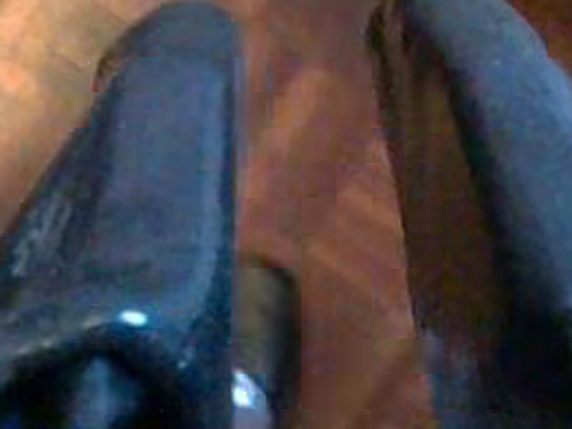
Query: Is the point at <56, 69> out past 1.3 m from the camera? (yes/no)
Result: no
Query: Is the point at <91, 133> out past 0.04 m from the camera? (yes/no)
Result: yes
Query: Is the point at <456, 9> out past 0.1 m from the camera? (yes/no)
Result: no
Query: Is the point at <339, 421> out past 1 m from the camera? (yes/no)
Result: no
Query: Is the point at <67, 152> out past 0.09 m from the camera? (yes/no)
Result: no
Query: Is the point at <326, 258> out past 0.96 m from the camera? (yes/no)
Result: no
